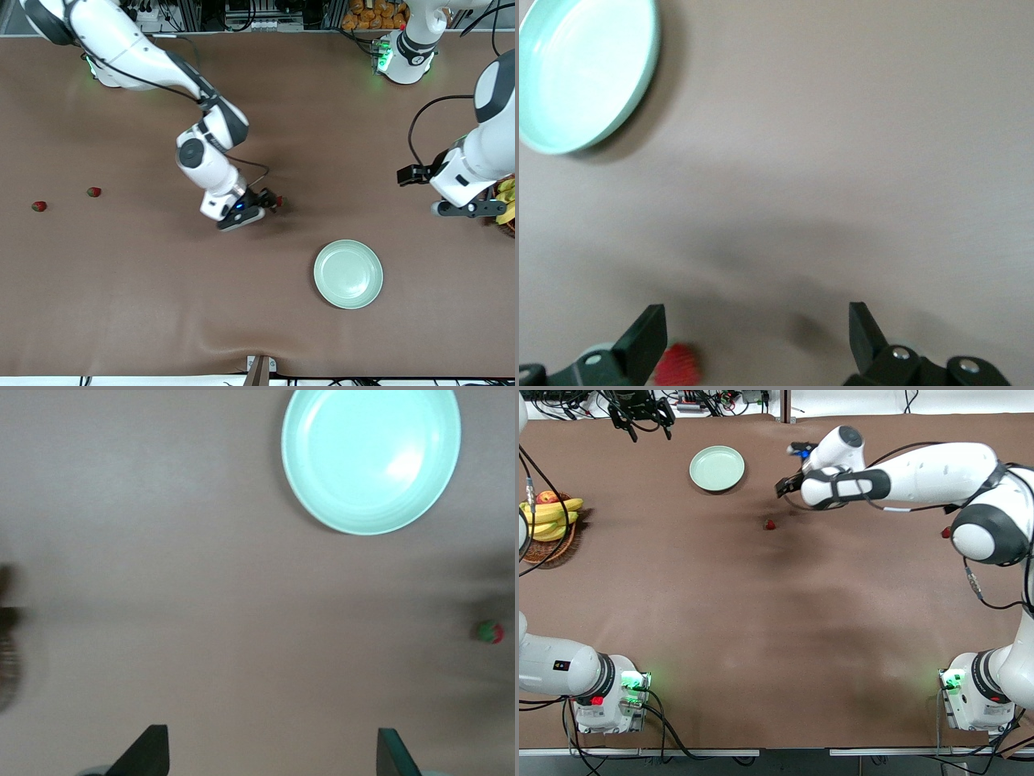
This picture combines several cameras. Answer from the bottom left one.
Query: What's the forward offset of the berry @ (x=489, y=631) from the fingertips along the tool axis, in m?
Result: 0.320m
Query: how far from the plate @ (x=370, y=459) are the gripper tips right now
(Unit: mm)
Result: 364mm
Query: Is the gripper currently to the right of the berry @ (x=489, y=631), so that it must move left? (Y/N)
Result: N
